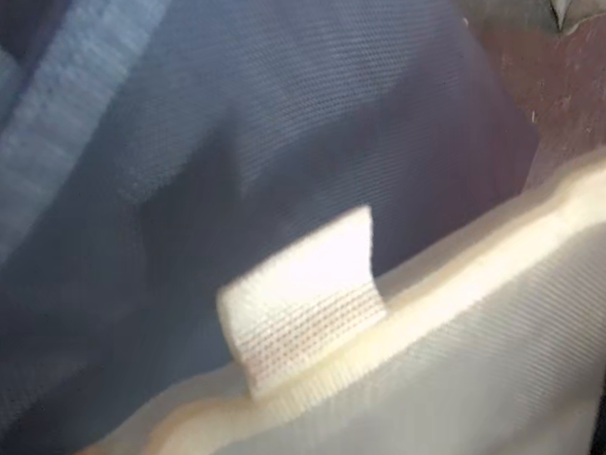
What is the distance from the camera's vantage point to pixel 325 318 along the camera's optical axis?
3.48 inches

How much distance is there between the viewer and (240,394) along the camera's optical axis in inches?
3.34

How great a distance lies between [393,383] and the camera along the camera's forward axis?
0.101 m

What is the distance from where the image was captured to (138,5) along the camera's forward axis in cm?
7.1

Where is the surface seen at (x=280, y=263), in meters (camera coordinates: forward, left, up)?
(0.080, 0.004, -0.005)

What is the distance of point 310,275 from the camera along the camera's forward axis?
0.277 ft

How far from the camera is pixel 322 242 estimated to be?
3.30 inches

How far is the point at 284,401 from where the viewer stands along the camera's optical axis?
89mm

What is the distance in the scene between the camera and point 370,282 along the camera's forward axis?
0.092m

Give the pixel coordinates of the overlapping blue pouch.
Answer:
(167, 80)

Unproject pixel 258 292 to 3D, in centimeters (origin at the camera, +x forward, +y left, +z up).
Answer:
(7.9, 0.7, -0.9)
